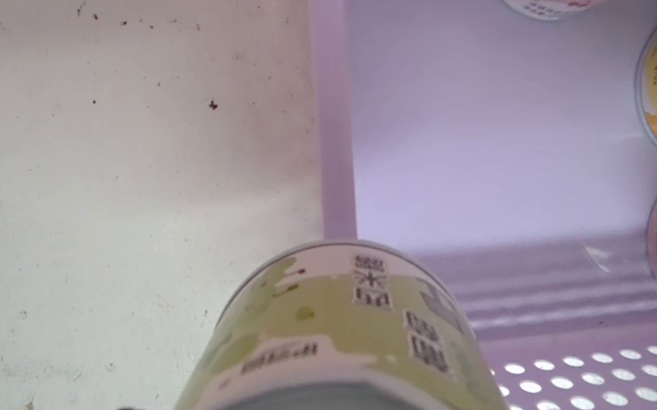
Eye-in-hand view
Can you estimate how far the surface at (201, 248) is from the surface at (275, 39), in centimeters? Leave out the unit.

10.0

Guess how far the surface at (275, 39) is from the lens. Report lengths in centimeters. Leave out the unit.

23.0

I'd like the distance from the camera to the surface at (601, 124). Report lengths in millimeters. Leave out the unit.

248

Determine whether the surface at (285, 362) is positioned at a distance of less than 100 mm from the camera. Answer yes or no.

Yes.

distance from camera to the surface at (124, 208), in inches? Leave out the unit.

9.2

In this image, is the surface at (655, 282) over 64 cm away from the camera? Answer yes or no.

No.

